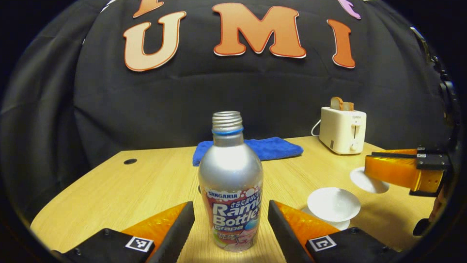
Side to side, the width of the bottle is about 5.4 centimetres.
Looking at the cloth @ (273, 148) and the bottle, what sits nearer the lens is the bottle.
